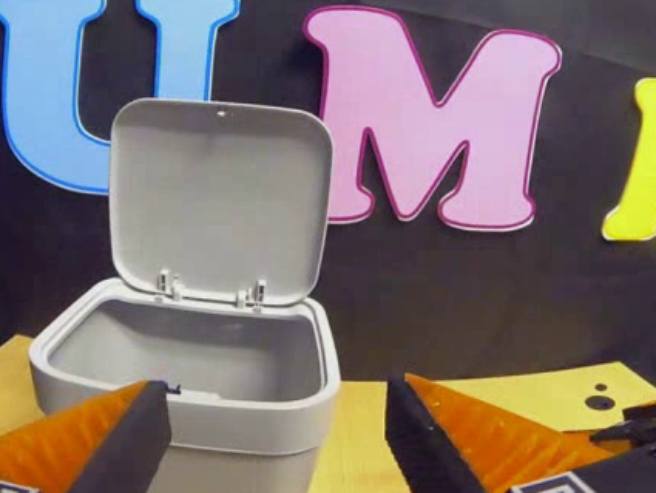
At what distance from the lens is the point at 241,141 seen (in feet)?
1.313

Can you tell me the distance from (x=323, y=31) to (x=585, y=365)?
0.835 meters

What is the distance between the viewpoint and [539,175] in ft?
2.159

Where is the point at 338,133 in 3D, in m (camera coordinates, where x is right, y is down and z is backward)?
(0.014, -0.158, -0.596)

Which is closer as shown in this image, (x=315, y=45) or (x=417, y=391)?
(x=417, y=391)

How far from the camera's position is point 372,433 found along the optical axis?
26.41 inches

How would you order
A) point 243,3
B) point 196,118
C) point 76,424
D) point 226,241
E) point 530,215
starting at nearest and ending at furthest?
1. point 76,424
2. point 196,118
3. point 226,241
4. point 243,3
5. point 530,215

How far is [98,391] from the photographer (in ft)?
0.871

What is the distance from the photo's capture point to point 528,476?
0.091 m

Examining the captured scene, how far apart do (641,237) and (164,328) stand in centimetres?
75.4

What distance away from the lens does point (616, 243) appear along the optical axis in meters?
0.732

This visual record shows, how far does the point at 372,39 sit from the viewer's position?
551mm

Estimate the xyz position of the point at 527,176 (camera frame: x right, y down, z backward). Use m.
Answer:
(0.281, -0.100, -0.649)

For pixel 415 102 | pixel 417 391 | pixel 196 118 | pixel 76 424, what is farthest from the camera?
pixel 415 102

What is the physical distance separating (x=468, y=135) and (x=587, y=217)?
0.267 meters

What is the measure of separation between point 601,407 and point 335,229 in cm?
59.4

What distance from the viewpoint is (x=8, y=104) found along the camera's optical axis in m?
0.521

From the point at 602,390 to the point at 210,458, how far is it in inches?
30.51

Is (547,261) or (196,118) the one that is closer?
(196,118)

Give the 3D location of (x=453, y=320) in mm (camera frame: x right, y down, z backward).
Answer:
(197, 138, -762)

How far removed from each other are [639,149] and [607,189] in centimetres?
9.3

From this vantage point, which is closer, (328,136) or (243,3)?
(328,136)

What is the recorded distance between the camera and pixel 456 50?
56.7 cm
